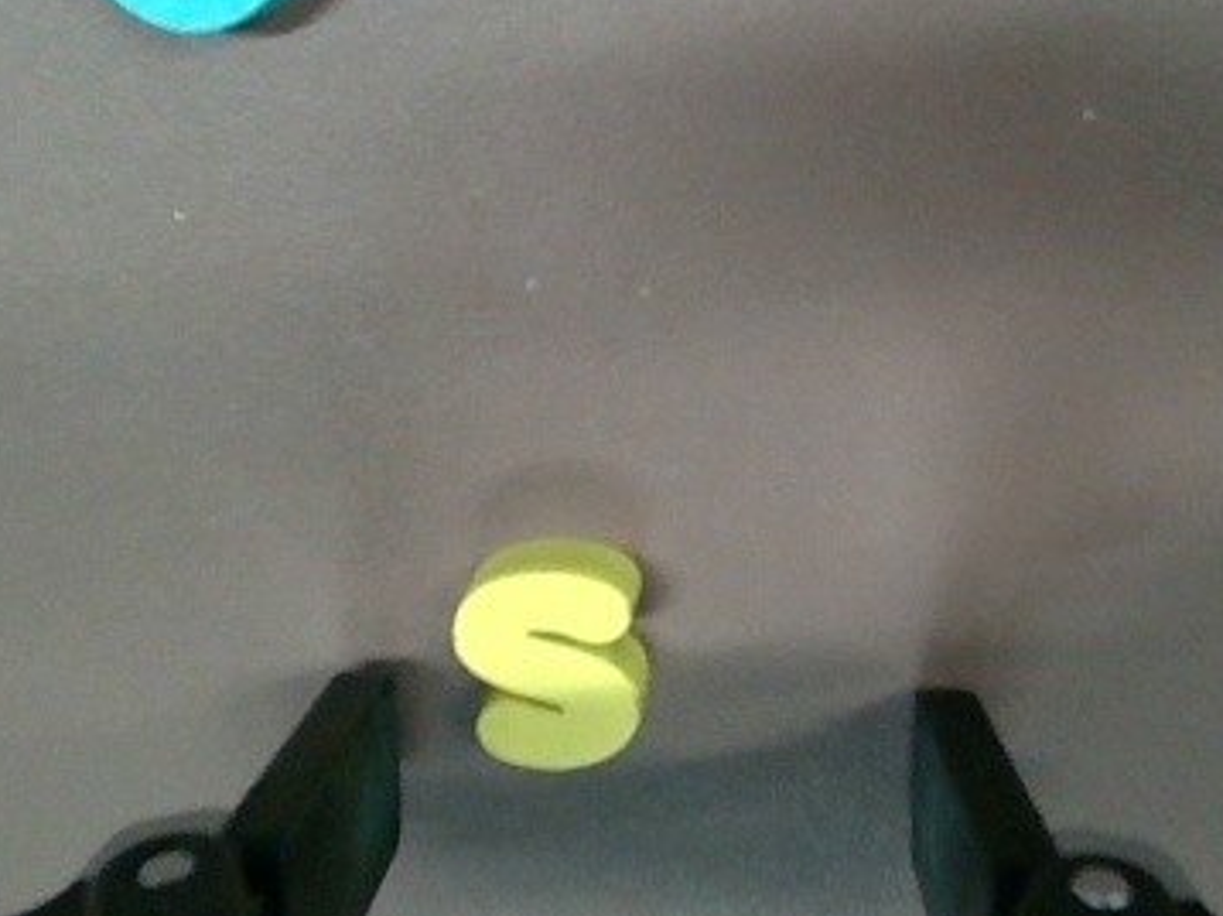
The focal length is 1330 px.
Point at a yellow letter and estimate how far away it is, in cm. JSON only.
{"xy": [548, 613], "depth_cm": 14.2}
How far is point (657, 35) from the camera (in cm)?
13.3
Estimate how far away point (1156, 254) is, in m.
0.135
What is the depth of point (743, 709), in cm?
15.2
